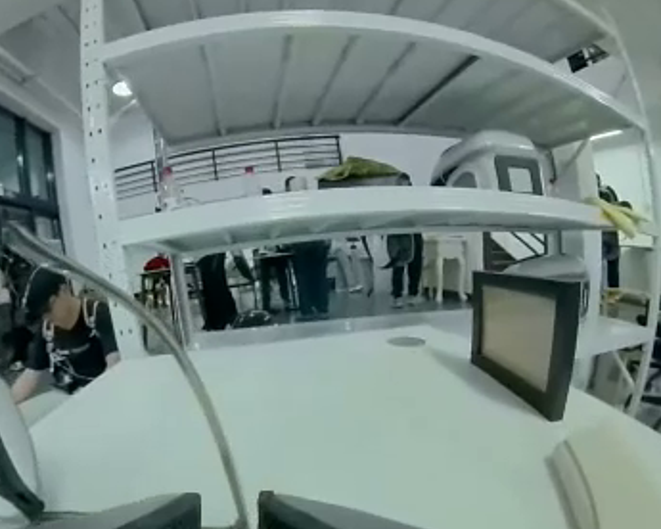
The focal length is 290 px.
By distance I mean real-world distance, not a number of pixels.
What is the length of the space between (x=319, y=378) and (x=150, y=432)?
20.5 cm

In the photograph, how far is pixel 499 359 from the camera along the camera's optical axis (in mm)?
308

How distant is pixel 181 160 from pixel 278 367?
608.6 centimetres

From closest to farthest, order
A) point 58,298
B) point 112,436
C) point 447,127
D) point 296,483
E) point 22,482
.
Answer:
point 22,482, point 296,483, point 112,436, point 58,298, point 447,127

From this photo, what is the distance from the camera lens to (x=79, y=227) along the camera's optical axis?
445.5 centimetres

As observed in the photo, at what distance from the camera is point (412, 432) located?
215mm

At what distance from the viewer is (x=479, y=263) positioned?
146.21 inches

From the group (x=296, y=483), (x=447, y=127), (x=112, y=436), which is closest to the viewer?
(x=296, y=483)

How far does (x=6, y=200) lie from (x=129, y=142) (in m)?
2.71

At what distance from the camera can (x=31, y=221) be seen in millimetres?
3533

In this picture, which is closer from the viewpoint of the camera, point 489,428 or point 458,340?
point 489,428

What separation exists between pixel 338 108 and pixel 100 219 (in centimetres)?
90.7

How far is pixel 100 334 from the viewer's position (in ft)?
3.00

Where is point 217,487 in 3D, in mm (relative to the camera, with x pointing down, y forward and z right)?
(144, 140, -66)

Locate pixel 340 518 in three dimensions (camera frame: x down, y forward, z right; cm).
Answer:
(7.4, 6.8, 0.9)

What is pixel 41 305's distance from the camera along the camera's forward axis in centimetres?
72.3

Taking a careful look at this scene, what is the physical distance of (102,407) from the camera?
238 millimetres

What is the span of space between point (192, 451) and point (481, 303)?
0.35 meters

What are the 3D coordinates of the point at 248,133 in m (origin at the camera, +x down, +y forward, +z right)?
(-0.523, 1.111, -0.289)

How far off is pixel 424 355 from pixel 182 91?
87.9 centimetres

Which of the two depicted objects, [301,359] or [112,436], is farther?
[301,359]

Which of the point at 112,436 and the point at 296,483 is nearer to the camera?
the point at 296,483

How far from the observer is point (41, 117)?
370.0 centimetres
